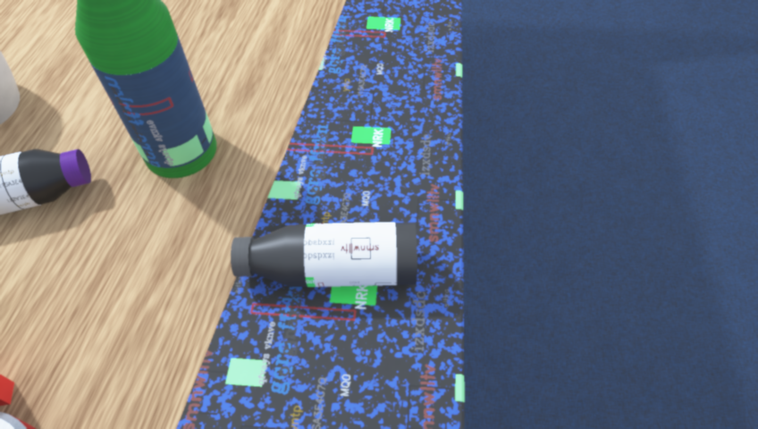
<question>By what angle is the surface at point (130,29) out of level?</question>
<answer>64 degrees</answer>
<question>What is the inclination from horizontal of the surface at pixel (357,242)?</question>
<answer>9 degrees</answer>
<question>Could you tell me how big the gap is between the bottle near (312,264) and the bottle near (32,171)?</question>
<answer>150 mm</answer>
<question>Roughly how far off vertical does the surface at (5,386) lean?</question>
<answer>0 degrees</answer>
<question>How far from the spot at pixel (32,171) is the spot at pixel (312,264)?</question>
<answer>245 mm</answer>
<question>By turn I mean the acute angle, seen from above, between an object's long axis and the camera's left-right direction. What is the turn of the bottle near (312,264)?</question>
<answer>1 degree</answer>
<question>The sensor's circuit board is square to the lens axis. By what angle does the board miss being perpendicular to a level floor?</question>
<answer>56 degrees</answer>
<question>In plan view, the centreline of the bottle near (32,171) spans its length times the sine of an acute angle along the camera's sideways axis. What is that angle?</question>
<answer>73 degrees</answer>
